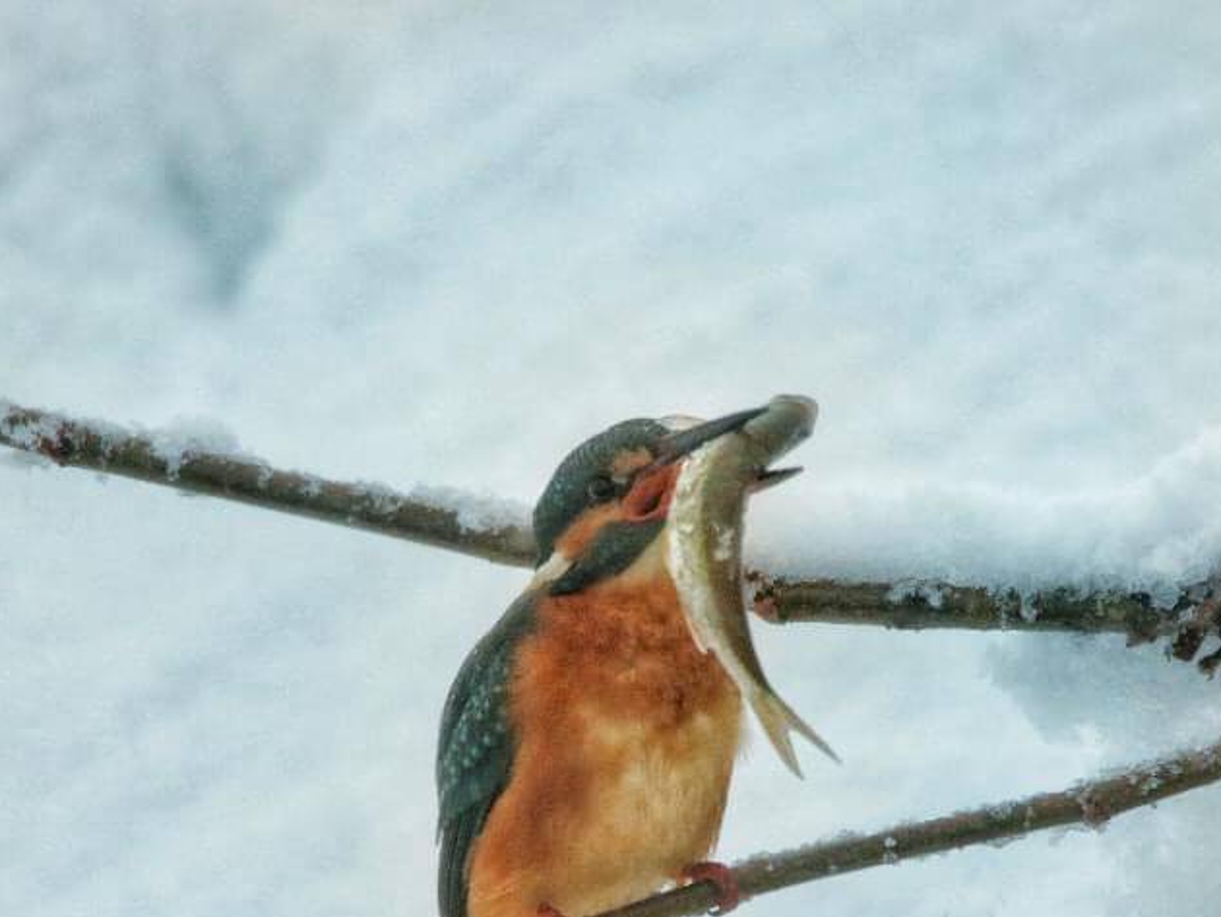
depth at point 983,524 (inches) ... 23.1
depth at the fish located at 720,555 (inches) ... 20.3
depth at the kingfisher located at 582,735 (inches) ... 25.6
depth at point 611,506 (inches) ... 23.8
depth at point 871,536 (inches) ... 23.2
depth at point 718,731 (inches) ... 25.0
